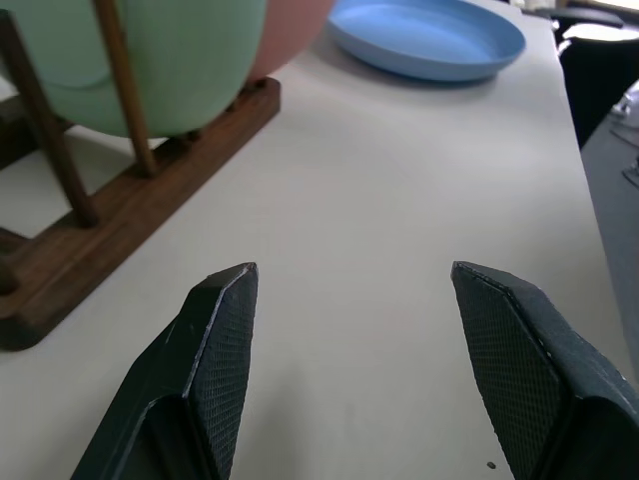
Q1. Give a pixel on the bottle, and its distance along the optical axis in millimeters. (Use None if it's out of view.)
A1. None

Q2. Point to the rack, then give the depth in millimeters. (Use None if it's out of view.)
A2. [129, 249], 173 millimetres

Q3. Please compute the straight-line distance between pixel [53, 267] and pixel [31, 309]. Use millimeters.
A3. Roughly 17 millimetres

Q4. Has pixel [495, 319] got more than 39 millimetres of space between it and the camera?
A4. Yes

